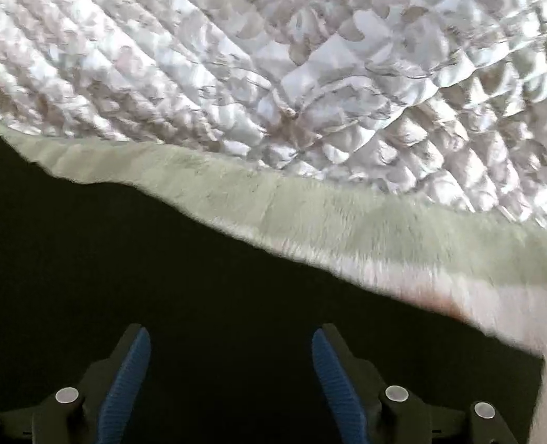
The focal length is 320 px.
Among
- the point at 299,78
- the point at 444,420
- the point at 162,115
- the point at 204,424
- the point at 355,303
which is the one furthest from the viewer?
the point at 162,115

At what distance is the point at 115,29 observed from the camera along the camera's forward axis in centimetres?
25.2

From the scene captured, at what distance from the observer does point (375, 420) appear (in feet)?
0.213

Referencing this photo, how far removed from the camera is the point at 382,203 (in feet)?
0.784

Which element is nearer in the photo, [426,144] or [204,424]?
[204,424]

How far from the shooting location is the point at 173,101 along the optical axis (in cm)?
28.1

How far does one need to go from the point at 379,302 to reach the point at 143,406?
0.138 metres

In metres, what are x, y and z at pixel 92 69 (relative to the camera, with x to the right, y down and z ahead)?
(-0.185, -0.169, 0.275)

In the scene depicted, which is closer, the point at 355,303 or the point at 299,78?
the point at 355,303

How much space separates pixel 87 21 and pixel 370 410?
385 millimetres

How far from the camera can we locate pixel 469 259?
0.195 metres

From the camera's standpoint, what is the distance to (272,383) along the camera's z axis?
137 millimetres

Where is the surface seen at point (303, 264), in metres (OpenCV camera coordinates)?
(0.018, 0.025, 0.191)

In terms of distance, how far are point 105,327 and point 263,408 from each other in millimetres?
92

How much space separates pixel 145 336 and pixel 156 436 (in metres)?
0.057

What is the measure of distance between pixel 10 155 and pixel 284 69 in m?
0.317

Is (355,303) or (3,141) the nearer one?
(355,303)

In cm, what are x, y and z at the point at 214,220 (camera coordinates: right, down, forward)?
(-4.1, -0.1, 22.3)

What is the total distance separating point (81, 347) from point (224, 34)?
258mm

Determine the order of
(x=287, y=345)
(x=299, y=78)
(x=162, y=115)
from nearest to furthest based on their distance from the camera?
1. (x=287, y=345)
2. (x=299, y=78)
3. (x=162, y=115)

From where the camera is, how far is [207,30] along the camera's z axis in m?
0.243

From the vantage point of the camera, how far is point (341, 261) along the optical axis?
8.01 inches

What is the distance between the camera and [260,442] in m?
0.116
